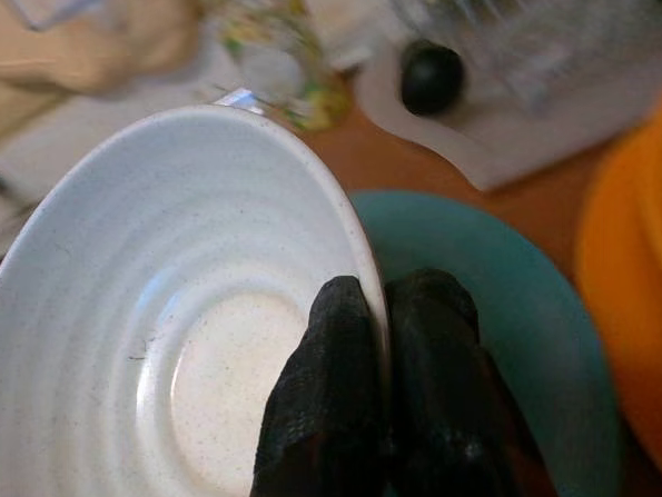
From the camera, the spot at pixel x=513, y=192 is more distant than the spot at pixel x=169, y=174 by 9 cm.
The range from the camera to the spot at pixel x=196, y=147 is 14 cm.
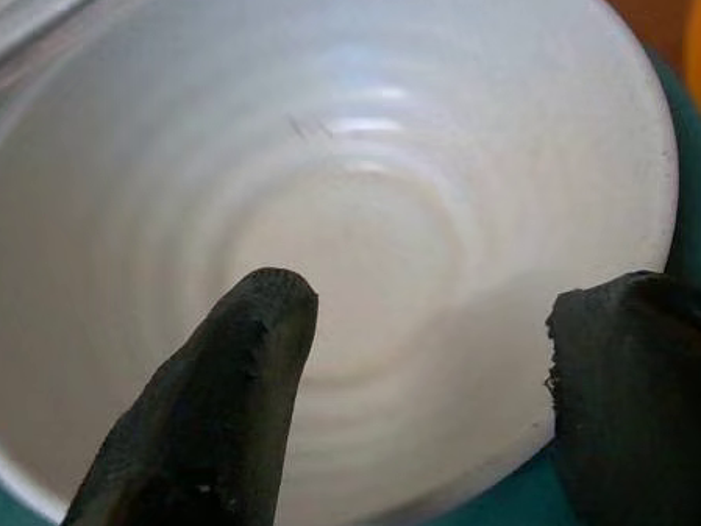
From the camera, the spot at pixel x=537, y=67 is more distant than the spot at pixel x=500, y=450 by 4 cm.
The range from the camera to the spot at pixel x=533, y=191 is 16 cm.
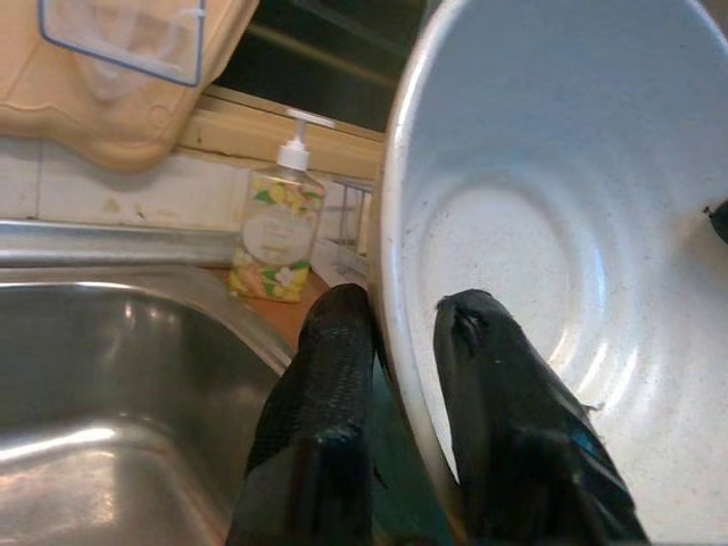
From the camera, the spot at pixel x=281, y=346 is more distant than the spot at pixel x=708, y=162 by 22 cm.
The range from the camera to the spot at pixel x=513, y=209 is 15 cm.
